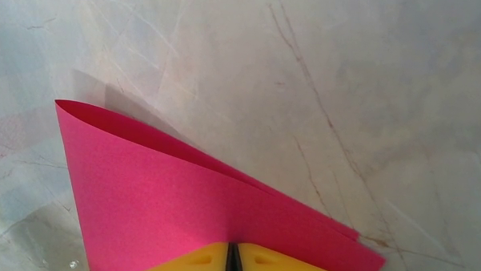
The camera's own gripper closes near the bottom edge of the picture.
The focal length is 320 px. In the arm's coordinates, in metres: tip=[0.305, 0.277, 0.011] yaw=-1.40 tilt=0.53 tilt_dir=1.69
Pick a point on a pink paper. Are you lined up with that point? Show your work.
Pink paper: at (155, 199)
Going straight down, the gripper lands at: (236, 255)
Error right in the image ~ -0.026 m
Error up in the image ~ 0.013 m
Image right, in the arm's axes = (cos(yaw), sin(yaw)) = (cos(-1.40), sin(-1.40)) = (0.170, -0.985)
Image up, in the arm's axes = (-sin(yaw), cos(yaw)) = (0.985, 0.170)
Move = error right * image right + error up * image up = -0.026 * (0.170, -0.985) + 0.013 * (0.985, 0.170) = (0.008, 0.028) m
Target = tip + move = (0.305, 0.277) + (0.008, 0.028) = (0.313, 0.305) m
Distance to move = sqrt(0.008**2 + 0.028**2) = 0.029 m
Lined up (within 0.02 m)? 0.029 >= 0.02, so no
